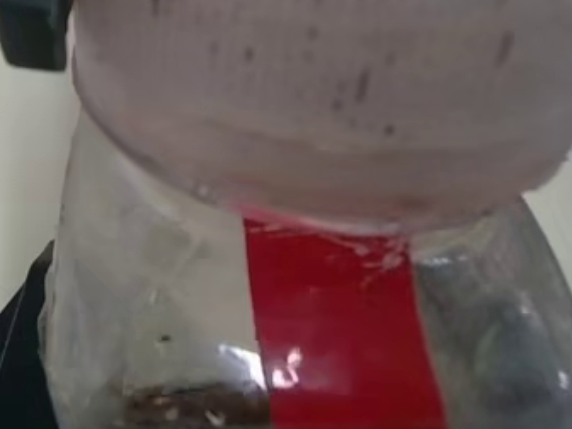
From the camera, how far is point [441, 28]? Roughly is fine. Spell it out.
Five centimetres
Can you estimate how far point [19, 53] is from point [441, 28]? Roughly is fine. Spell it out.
Four centimetres
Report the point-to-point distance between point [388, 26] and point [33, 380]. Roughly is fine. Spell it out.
Five centimetres
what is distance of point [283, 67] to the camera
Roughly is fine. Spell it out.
Six centimetres
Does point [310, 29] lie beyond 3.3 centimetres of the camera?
Yes
